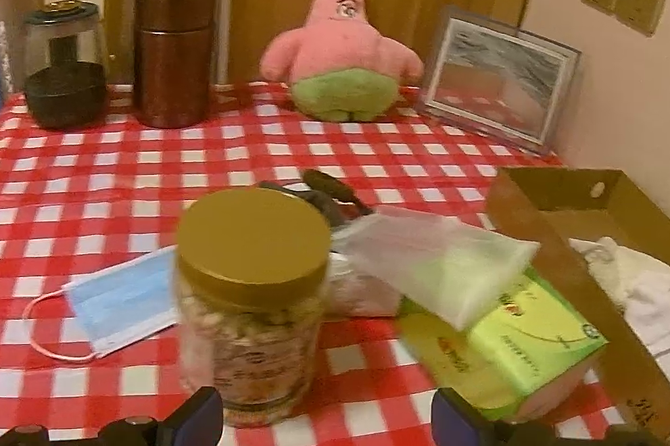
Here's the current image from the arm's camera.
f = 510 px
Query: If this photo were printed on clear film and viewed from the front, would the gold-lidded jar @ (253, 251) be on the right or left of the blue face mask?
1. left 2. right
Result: 2. right
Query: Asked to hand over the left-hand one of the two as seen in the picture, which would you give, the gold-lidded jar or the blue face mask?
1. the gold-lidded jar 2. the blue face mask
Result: 2. the blue face mask
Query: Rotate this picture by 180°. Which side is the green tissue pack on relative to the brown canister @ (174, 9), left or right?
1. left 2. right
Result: 1. left
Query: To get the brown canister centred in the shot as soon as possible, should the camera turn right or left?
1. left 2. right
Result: 1. left
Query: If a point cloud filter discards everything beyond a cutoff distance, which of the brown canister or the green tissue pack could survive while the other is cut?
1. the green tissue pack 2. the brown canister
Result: 1. the green tissue pack
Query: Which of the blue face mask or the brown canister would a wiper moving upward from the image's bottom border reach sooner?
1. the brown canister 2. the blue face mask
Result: 2. the blue face mask
